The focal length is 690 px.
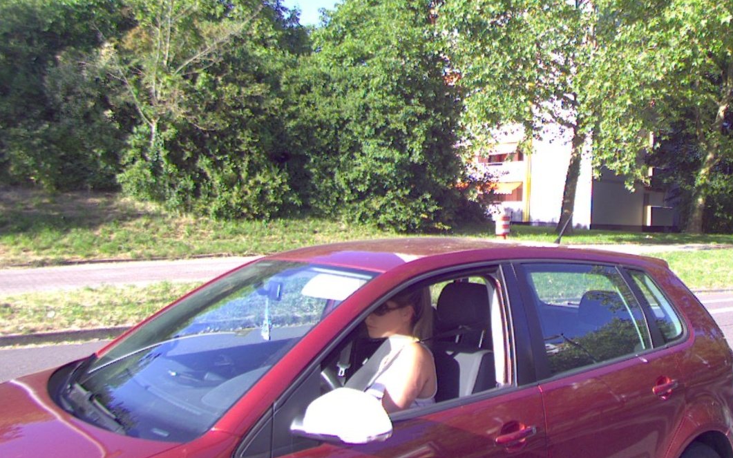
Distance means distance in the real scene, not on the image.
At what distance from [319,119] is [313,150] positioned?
0.96m

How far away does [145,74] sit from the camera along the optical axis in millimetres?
20843

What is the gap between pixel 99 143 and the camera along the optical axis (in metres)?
20.3

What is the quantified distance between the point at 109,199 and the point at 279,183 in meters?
4.87

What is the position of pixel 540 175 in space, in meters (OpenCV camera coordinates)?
(12.18, -3.60, 46.82)

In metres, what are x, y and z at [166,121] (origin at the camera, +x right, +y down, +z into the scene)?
(-5.56, -2.93, 20.08)

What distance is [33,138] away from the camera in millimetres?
19354

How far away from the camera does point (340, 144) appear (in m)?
22.6

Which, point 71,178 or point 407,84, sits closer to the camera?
point 71,178

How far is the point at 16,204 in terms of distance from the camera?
729 inches

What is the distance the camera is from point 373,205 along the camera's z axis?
2219 centimetres

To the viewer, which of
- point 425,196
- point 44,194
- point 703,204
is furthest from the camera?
point 703,204

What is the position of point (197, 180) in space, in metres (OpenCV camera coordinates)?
(-4.88, -1.37, 20.86)

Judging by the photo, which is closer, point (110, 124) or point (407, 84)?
point (110, 124)

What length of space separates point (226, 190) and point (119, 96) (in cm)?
406

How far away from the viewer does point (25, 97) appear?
20626 mm

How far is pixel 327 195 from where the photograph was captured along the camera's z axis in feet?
73.1

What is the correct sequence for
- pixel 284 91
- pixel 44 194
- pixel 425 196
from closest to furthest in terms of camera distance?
pixel 44 194 → pixel 284 91 → pixel 425 196

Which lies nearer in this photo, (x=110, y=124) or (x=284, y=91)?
(x=110, y=124)

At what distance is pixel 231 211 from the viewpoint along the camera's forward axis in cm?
2039

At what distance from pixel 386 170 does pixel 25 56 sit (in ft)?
36.2

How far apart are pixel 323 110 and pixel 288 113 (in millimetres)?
1124

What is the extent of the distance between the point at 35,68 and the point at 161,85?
473 cm
